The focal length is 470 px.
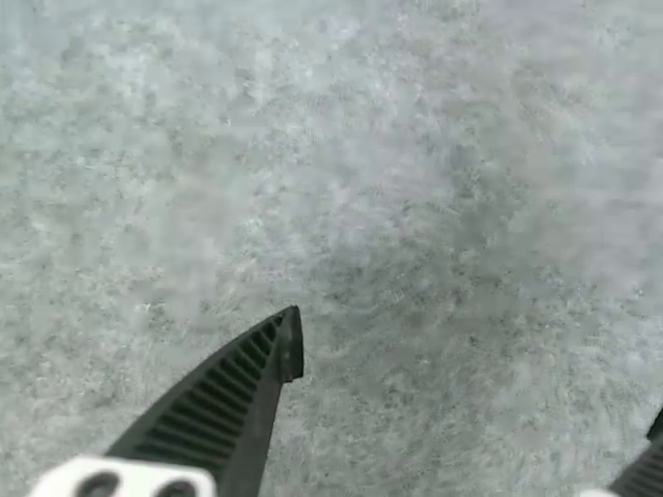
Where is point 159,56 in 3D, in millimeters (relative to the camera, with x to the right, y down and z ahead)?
(-63, -70, 177)

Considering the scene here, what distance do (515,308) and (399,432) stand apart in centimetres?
6.9

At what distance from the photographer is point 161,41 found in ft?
0.58

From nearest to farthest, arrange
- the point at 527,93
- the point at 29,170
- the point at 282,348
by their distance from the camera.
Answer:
the point at 282,348, the point at 29,170, the point at 527,93

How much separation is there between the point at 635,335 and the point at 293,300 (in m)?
0.15

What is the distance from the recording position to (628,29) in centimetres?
22.0

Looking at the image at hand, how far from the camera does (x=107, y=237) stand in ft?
0.55

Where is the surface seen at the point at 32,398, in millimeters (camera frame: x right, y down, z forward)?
(-100, 52, 160)

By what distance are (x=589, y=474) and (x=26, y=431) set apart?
0.706 feet

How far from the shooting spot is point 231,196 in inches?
6.99

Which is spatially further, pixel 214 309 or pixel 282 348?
pixel 214 309

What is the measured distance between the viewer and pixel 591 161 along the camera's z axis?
0.21m

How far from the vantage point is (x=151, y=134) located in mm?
174

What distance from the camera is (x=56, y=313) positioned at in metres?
0.16

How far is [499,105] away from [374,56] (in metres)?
0.06

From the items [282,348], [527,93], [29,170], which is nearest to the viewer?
[282,348]

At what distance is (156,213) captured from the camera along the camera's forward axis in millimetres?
172

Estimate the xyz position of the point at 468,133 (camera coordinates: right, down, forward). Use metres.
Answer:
(0.060, -0.047, 0.199)

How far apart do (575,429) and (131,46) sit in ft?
0.76

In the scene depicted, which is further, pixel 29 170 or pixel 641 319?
pixel 641 319

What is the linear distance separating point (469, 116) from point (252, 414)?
0.513 feet

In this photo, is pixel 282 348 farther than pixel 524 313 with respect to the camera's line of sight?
No

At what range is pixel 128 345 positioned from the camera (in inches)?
6.51
